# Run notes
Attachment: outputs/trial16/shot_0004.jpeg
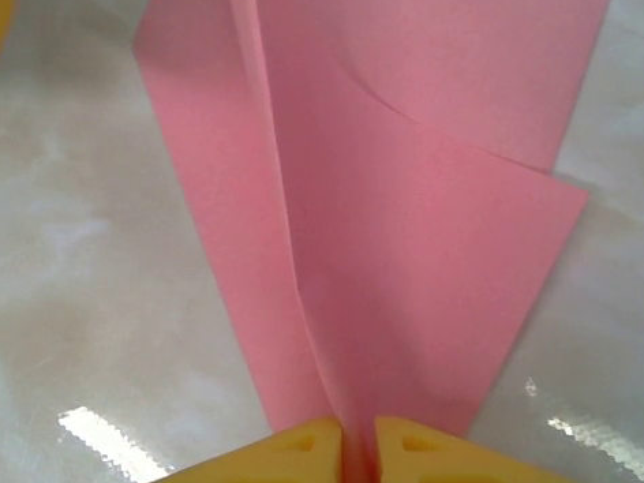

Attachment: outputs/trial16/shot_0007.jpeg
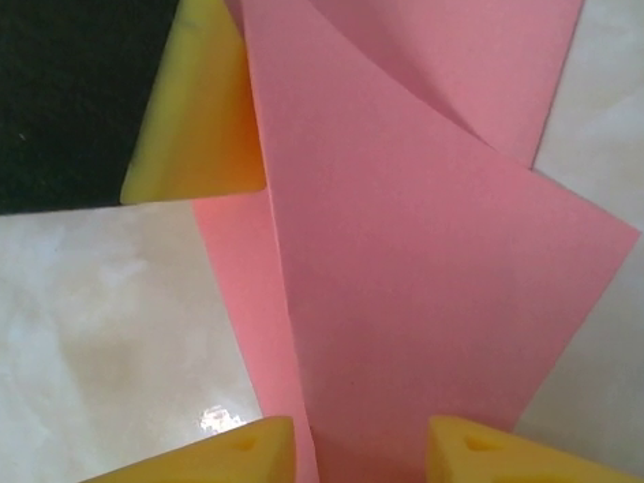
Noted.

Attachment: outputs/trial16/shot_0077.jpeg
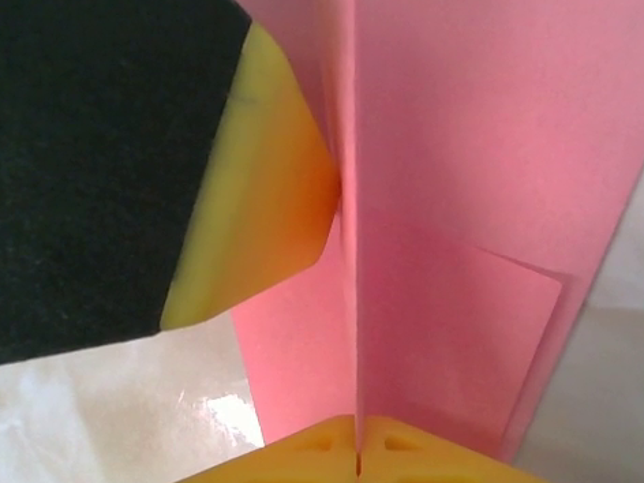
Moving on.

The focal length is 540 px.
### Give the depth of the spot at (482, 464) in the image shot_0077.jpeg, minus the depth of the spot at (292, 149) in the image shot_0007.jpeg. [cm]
-3.9

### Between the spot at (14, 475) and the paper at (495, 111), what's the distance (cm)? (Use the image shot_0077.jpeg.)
14.4

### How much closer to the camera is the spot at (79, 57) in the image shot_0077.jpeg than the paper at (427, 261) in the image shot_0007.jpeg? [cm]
5.8

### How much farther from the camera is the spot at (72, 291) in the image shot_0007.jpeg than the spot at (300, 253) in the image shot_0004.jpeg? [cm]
4.0

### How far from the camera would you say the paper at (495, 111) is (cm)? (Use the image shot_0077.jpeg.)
9.7

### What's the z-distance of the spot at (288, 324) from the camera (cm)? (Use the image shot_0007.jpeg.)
10.8

